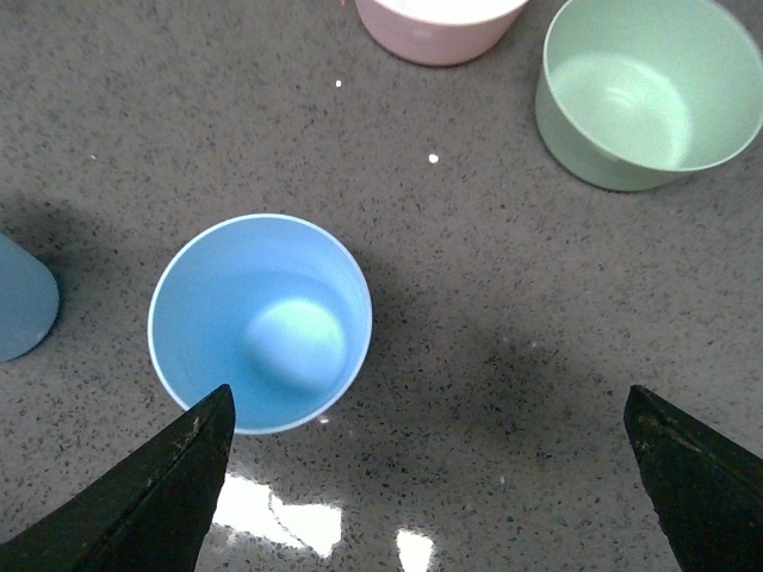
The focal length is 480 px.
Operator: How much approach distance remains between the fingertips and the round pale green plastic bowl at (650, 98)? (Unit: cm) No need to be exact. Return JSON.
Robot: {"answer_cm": 23}
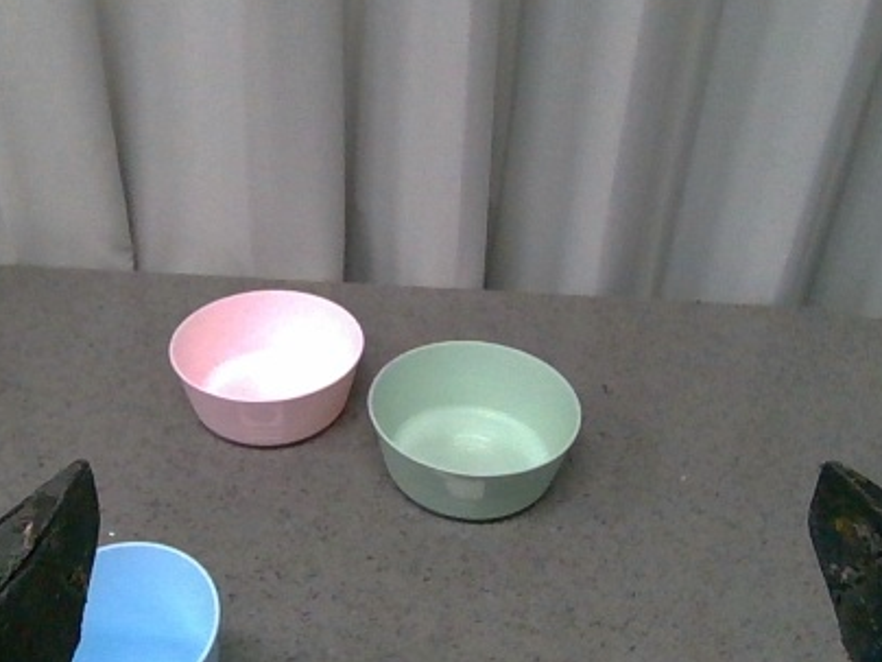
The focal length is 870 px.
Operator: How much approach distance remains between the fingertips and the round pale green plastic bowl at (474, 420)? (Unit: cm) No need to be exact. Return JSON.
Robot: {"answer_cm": 35}
